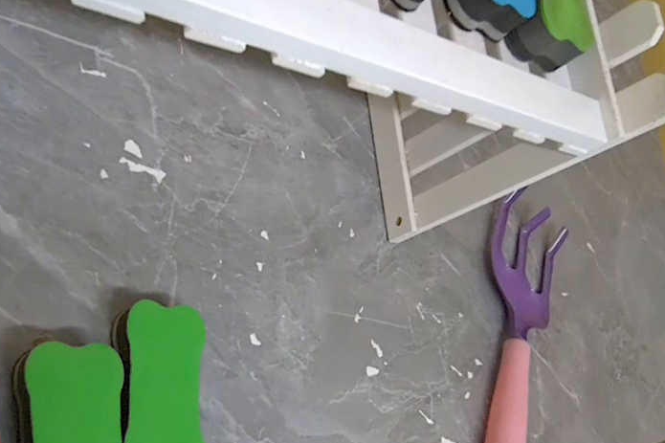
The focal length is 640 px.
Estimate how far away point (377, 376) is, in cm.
37.1
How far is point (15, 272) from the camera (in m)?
0.271
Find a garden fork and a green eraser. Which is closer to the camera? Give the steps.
Garden fork: pixel (525, 301), depth ≈ 45.6 cm
Green eraser: pixel (162, 333), depth ≈ 28.1 cm
Compare the depths: 28.1 < 45.6
Answer: green eraser
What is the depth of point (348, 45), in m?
0.203
